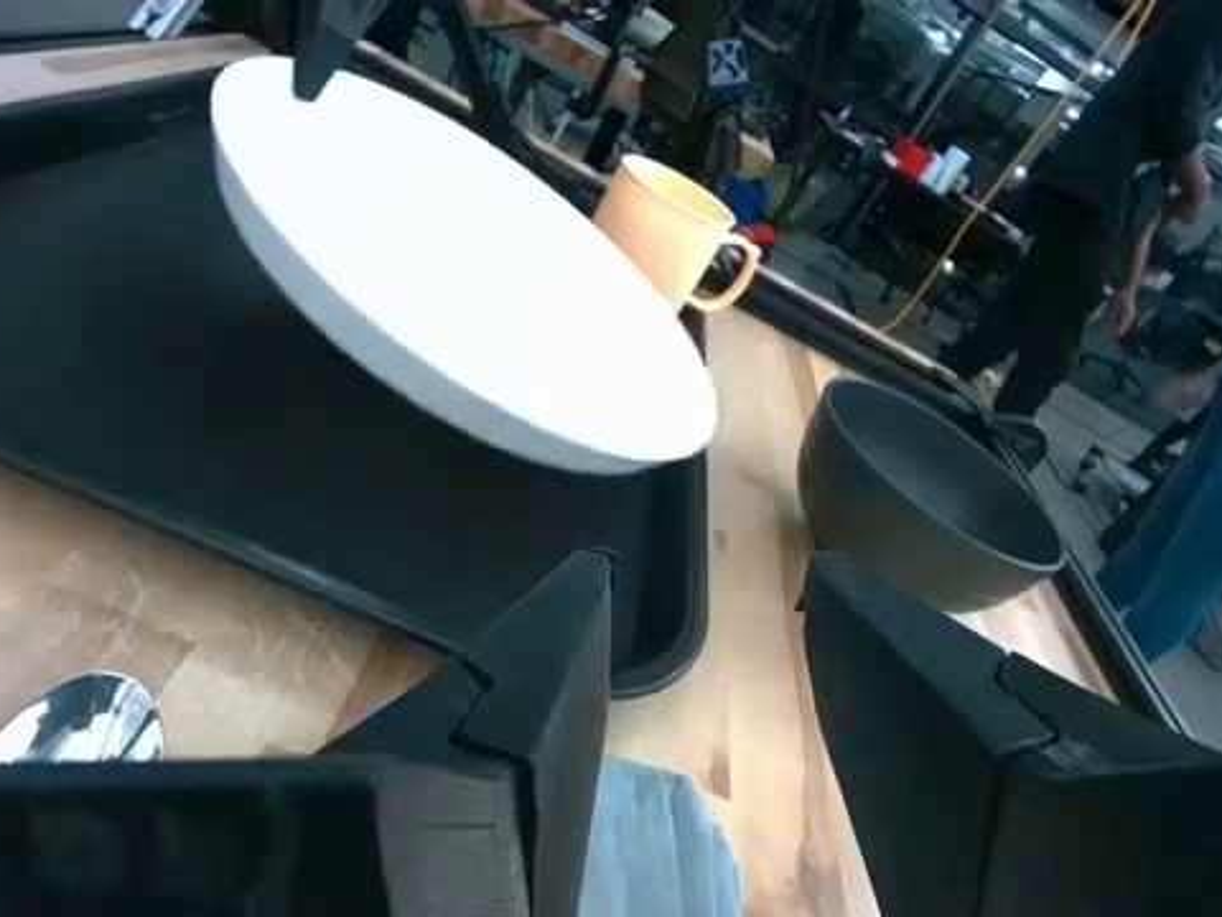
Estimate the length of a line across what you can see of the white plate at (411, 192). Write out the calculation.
Real size ≈ 23.8 cm
Edge pixels: (212, 109), (703, 447)
Size in pixels = √((703 − 212)² + (447 − 109)²) = 596 px
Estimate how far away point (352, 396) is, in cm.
36.1
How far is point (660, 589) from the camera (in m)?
0.349
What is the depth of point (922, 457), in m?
0.514
